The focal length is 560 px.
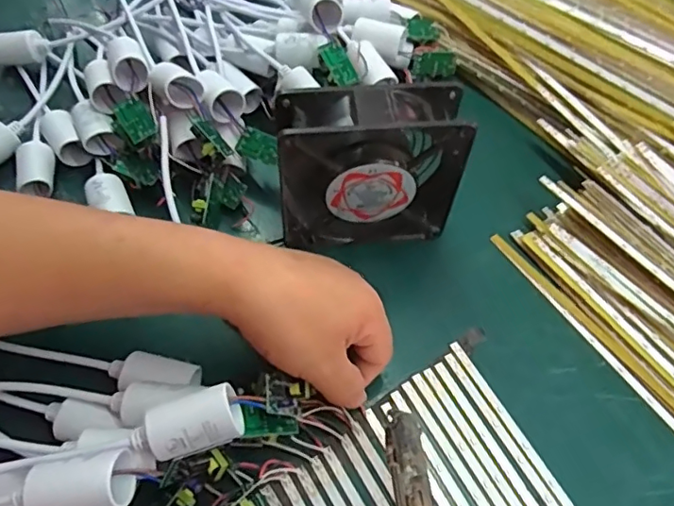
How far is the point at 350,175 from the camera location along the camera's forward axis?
354mm

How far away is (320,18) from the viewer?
44.6cm

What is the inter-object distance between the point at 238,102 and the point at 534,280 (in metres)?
0.258

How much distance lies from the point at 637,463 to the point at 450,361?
0.126m

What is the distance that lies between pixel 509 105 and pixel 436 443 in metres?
0.310

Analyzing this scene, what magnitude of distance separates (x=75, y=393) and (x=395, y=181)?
234mm

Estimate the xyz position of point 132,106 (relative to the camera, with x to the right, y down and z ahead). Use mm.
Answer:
(-151, -109, 413)

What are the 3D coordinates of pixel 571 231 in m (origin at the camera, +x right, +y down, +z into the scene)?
(0.178, -0.016, 0.423)

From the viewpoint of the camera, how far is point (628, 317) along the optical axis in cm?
38.5

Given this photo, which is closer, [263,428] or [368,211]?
[263,428]

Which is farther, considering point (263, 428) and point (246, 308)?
point (263, 428)

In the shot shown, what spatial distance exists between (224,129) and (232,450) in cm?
24.0

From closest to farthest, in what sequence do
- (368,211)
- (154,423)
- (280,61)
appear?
(154,423), (368,211), (280,61)

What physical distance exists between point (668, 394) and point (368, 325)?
212 millimetres

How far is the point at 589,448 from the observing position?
34.5 cm

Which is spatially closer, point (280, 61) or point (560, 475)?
point (560, 475)

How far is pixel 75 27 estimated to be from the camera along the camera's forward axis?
0.517 m

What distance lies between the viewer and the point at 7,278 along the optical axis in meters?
0.281

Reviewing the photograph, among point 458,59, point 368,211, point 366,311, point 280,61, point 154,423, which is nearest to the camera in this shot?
point 154,423

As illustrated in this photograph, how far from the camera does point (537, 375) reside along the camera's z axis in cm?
36.9

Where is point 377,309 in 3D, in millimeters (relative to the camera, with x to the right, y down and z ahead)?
(23, 32, 314)

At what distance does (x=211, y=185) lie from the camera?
0.412 metres

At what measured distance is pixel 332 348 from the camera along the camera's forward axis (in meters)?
0.300
